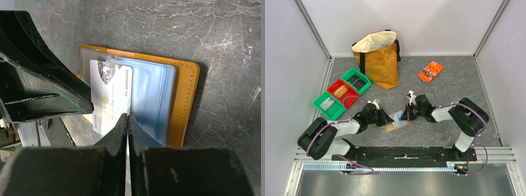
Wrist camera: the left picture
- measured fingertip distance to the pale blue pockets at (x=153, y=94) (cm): 3.8
